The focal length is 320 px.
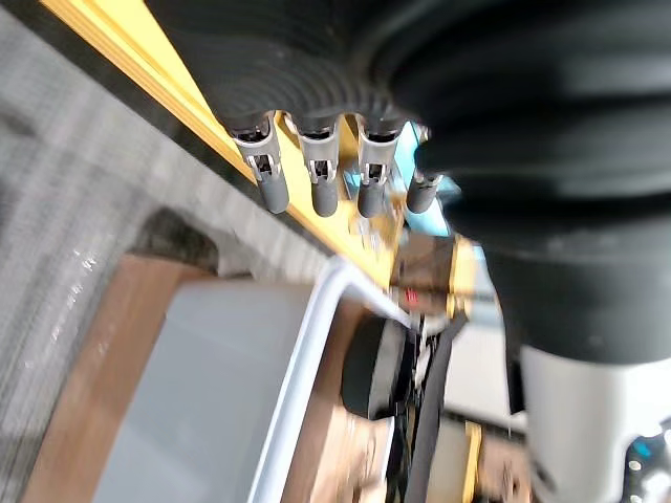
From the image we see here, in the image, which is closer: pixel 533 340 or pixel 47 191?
pixel 533 340

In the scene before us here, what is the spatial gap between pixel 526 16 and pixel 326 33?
1.22 inches

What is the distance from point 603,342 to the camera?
0.05 metres

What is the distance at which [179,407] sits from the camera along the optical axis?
1.238ft

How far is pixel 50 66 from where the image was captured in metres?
0.48

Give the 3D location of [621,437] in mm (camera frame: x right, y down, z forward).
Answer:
(68, 44, 78)

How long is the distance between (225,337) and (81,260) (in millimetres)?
369

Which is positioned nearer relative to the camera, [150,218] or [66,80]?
[66,80]

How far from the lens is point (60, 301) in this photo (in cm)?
52.7

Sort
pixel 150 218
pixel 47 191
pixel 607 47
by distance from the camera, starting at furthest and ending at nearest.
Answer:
pixel 150 218 > pixel 47 191 > pixel 607 47

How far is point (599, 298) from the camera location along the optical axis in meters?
0.05

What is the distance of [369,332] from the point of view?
0.34m

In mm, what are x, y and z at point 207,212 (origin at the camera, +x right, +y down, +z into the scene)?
(-334, -119, 768)

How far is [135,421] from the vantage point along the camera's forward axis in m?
0.41

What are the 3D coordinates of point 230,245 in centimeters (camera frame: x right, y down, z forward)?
(-30.6, -4.1, 84.4)

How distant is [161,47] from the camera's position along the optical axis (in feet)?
1.43

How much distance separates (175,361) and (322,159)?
0.38 metres

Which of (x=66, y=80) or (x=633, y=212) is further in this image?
(x=66, y=80)

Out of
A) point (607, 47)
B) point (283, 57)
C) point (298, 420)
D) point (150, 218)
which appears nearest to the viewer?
point (607, 47)

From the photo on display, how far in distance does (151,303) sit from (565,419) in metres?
0.53

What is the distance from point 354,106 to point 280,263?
39.15 inches

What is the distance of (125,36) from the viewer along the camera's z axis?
391 millimetres

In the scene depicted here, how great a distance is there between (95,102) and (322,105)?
667mm
